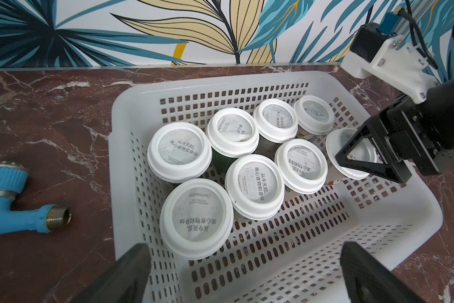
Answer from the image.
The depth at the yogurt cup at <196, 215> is 20 centimeters.
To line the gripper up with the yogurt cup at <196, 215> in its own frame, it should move 5 centimeters to the left and 7 centimeters down.
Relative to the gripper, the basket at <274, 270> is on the right.
